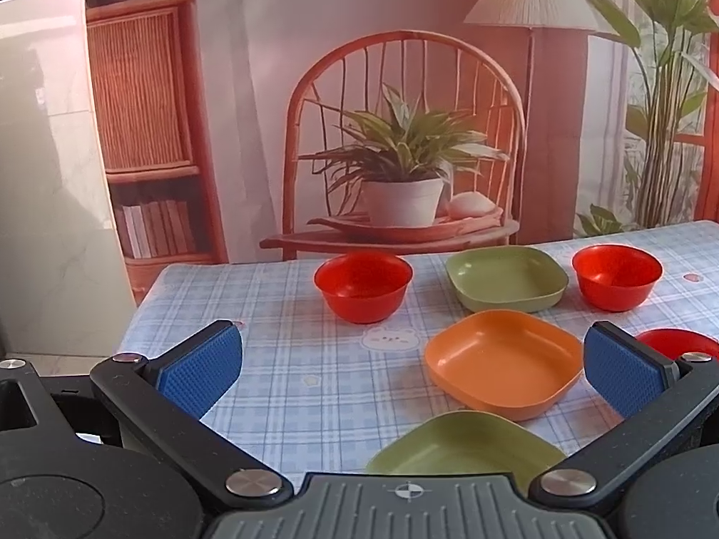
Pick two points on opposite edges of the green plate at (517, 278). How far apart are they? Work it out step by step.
True size ≈ 14.9 cm
Edge pixels: (449, 277), (568, 280)
Size in the image = √((568 - 449)² + (280 - 277)²) = 119 px
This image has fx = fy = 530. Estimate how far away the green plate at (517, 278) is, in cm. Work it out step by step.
Distance = focal length × true size / size in the image = 530 × 14.9 / 119 = 66.4 cm
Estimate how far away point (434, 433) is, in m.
0.397
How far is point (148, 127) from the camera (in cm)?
77.6
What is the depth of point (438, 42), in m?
0.798
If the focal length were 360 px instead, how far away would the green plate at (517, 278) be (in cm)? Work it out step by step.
Distance = focal length × true size / size in the image = 360 × 14.9 / 119 = 45.1 cm
